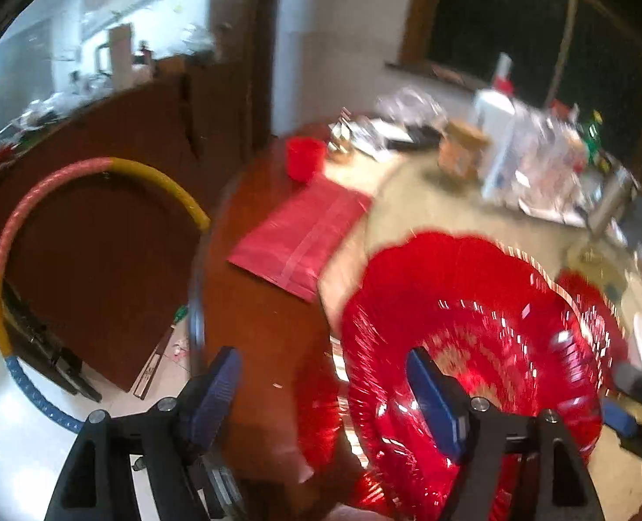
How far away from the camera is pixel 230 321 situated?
0.203 meters

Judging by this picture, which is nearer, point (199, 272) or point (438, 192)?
point (199, 272)

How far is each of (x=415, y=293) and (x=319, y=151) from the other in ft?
0.808

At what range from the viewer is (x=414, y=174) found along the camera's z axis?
1.326 feet

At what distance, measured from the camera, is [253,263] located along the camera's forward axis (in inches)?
9.37

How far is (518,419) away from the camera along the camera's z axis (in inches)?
2.20

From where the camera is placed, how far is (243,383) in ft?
0.557

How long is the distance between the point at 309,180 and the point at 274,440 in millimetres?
308

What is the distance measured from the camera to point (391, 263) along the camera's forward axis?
165mm

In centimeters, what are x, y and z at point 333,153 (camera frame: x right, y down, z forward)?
(2.0, -16.9, 40.2)

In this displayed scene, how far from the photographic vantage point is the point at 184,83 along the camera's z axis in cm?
78.1

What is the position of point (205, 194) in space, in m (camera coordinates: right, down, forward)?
(-0.543, -0.314, 1.164)

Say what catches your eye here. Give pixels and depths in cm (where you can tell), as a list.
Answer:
- hoop [64, 210]
- red cup [305, 156]: 33.9 cm
- red ribbed plate [466, 314]: 17.9 cm
- red packet [300, 236]: 25.4 cm

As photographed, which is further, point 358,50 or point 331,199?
point 358,50

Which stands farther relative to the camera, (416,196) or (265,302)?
(416,196)

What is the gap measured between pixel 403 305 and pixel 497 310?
8.8 centimetres

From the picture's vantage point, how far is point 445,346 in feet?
0.560

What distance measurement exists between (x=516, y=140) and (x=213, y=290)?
0.419m
